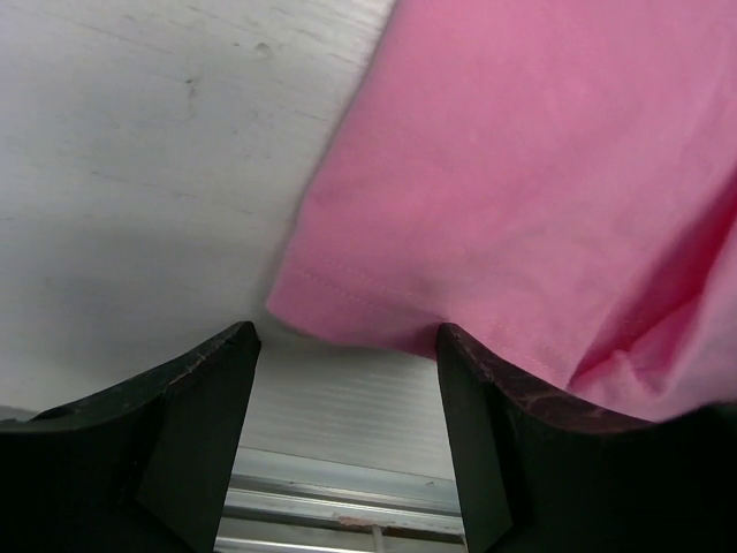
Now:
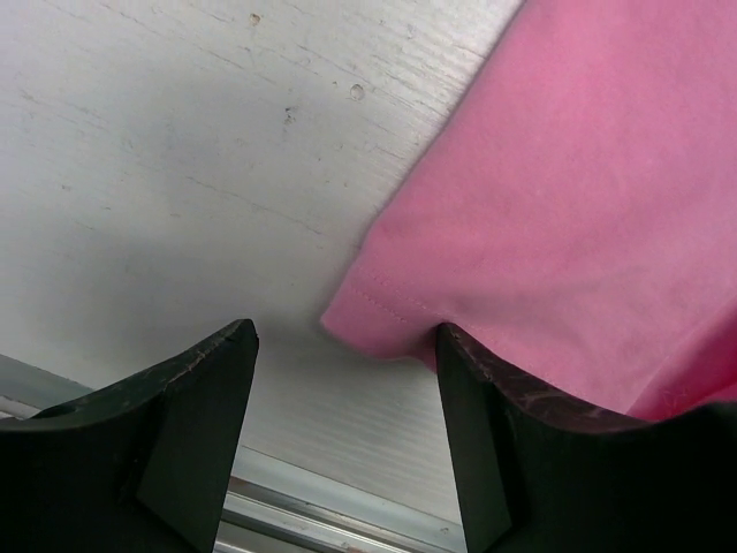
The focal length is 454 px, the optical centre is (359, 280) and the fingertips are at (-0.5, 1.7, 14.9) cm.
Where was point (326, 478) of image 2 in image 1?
[299, 457]
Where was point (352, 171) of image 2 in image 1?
[273, 140]
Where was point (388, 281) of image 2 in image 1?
[330, 256]
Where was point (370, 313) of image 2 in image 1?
[317, 293]
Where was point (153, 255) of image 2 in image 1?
[74, 261]
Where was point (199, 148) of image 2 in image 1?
[100, 138]
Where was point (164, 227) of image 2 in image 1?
[79, 230]
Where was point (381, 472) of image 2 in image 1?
[357, 443]
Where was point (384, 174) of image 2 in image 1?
[307, 139]
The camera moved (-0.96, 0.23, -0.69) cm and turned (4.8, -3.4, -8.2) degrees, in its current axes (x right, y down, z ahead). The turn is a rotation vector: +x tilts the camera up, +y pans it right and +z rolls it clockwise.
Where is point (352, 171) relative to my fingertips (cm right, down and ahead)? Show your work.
In image 1: (273, 140)
Lens distortion: small
With the camera's turn undone = (273, 140) rotated by (-4.8, 3.4, 8.2) degrees = (320, 173)
Disparity in x = 320 - 352 = -32 px
Pixels from centre = 320 - 359 = -39 px
Depth = (focal length * move right - pixels from centre * move ahead) / disparity = (454 * (-0.96) - (-39) * (-0.69)) / (-32) = (-435.84 - 26.91) / (-32) = -462.75 / (-32) = 14.5 cm
Right of the camera = (x - centre x) * depth / focal length = (352 - 359) * 14.5 / 454 = -0.2 cm
Down from the camera = (y - centre y) * depth / focal length = (171 - 280) * 14.5 / 454 = -3.5 cm
From the fingertips = (right, down, depth) - fingertips = (-0.2, -3.5, 14.5) - (-0.5, 1.7, 14.9) = (0.3, -5.2, -0.4) cm
Would closing now pinch that exact spot? no
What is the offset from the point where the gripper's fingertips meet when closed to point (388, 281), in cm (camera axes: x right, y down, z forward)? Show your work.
In image 1: (330, 256)
Lens distortion: small
With the camera's turn undone = (330, 256) rotated by (-4.8, 3.4, 8.2) degrees = (358, 292)
Disparity in x = 358 - 388 = -30 px
Pixels from centre = 358 - 359 = -1 px
Depth = (focal length * move right - pixels from centre * move ahead) / disparity = (454 * (-0.96) - (-1) * (-0.69)) / (-30) = (-435.84 - 0.69) / (-30) = -436.53 / (-30) = 14.6 cm
Right of the camera = (x - centre x) * depth / focal length = (388 - 359) * 14.6 / 454 = 0.9 cm
Down from the camera = (y - centre y) * depth / focal length = (281 - 280) * 14.6 / 454 = 0.0 cm
From the fingertips = (right, down, depth) - fingertips = (0.9, 0.0, 14.6) - (-0.5, 1.7, 14.9) = (1.4, -1.7, -0.3) cm
Would closing now pinch that exact spot? maybe
